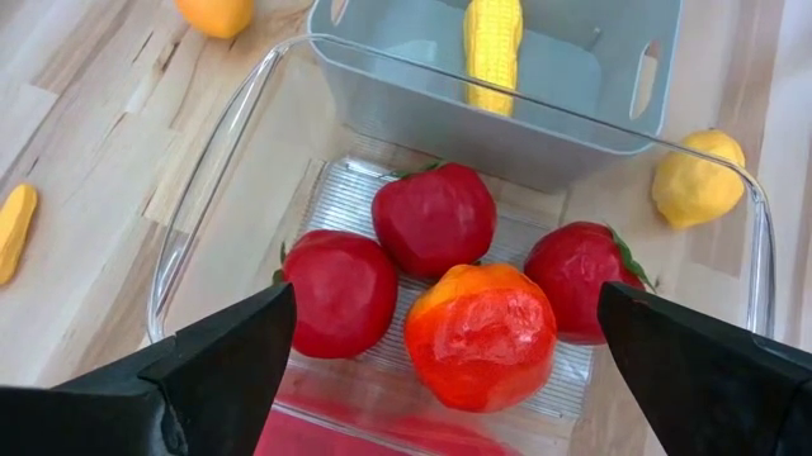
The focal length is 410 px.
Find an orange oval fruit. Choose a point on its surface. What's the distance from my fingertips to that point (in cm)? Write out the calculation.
Where the fingertips would meet: at (448, 304), depth ≈ 11.0 cm
Orange oval fruit: at (480, 321), depth ≈ 18.4 cm
Ahead = object depth - fingertip depth = 18.4 - 11.0 = 7.4 cm
Right of the fingertips ≈ 2.1 cm
Down from the fingertips ≈ 2.1 cm
Straight-line distance = √(ahead² + right² + down²) = √(7.4² + 2.1² + 2.1²) = 8.0 cm
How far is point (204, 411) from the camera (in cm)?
6.9
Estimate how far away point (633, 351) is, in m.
0.092
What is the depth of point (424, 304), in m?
0.197
